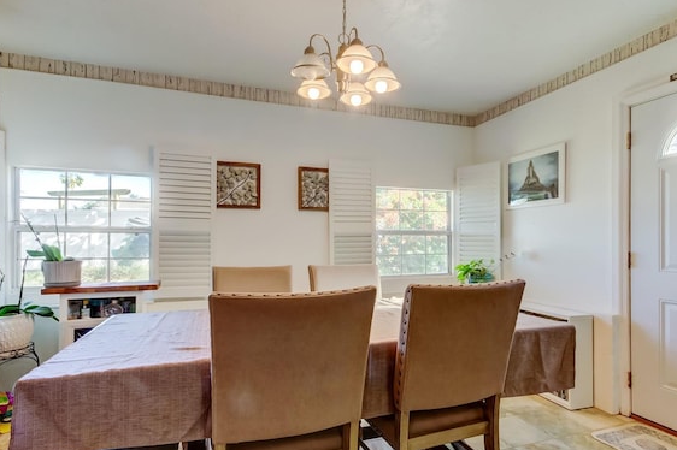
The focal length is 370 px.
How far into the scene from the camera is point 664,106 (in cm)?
237

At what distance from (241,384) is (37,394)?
586mm

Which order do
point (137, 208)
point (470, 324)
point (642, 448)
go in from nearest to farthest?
point (470, 324) < point (642, 448) < point (137, 208)

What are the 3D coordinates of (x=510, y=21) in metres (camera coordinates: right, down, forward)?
(1.06, -1.25, 2.31)

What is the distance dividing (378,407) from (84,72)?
3204 mm

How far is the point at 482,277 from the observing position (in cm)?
353

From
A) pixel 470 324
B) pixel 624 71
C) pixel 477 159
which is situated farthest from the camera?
pixel 477 159

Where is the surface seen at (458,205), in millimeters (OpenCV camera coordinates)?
(1302, -214, 4047)

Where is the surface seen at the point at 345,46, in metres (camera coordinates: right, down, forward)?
(0.03, -0.84, 1.76)

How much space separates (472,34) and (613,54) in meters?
1.10

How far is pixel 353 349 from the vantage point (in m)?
1.25

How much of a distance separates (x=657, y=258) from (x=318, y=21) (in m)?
2.63

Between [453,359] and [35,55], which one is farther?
[35,55]

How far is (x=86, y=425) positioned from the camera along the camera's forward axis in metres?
1.12

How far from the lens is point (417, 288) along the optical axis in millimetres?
1311

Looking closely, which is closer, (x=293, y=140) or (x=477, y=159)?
(x=293, y=140)

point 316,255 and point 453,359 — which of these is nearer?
point 453,359

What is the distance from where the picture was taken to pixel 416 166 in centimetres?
392

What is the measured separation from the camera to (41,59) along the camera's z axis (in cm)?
284

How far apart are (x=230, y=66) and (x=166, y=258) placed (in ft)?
5.28

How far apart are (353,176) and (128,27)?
6.78 feet

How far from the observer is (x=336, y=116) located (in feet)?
11.9

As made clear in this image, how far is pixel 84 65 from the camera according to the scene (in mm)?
2927
